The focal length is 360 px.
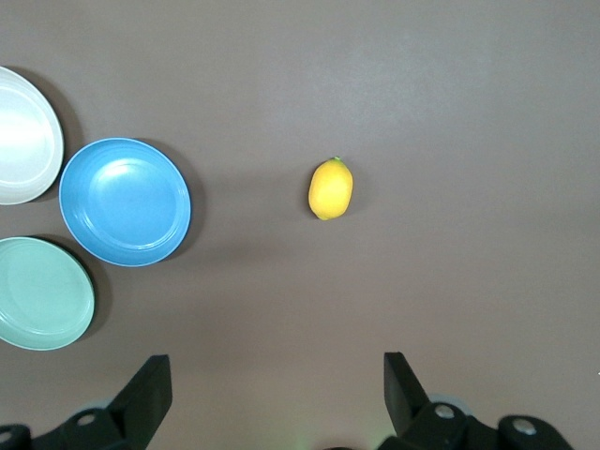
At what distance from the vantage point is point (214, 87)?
536 mm

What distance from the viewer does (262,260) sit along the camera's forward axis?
0.601m

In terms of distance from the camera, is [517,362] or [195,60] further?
[517,362]

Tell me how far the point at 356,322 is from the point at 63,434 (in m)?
0.564

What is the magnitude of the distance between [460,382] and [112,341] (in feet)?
2.077

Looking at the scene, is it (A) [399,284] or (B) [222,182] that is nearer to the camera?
(B) [222,182]

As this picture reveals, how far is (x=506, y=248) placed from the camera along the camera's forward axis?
592 millimetres

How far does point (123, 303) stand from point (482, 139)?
0.646 m

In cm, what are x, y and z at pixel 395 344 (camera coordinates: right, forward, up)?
(16.3, 63.7, -20.8)

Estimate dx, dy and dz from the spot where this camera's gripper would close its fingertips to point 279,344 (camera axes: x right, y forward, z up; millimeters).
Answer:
(-29, 476, -149)

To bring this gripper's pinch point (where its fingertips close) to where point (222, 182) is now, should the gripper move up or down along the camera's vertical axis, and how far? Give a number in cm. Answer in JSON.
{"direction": "up", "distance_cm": 12.9}

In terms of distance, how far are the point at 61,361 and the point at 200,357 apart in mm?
256

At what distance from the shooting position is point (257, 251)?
0.598 meters

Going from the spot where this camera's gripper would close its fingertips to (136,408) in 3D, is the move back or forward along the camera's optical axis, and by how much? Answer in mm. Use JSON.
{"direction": "back", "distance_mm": 46}

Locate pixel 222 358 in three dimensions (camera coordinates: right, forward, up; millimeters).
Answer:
(-143, 649, -237)

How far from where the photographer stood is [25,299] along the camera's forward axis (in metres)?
0.611

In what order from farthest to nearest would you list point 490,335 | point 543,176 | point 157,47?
point 490,335 > point 543,176 > point 157,47

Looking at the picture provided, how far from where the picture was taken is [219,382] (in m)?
0.662

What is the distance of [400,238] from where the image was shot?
0.590 m

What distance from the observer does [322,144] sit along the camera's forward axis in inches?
21.85

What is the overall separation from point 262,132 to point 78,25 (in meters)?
0.301

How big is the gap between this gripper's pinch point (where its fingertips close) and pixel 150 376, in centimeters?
5.6

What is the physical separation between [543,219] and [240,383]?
1.934 ft

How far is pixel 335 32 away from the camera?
51.5 centimetres

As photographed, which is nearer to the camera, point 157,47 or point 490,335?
point 157,47

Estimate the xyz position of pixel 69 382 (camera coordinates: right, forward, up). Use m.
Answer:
(-0.431, 0.666, -0.288)

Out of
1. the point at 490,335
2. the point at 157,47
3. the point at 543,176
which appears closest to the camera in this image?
the point at 157,47
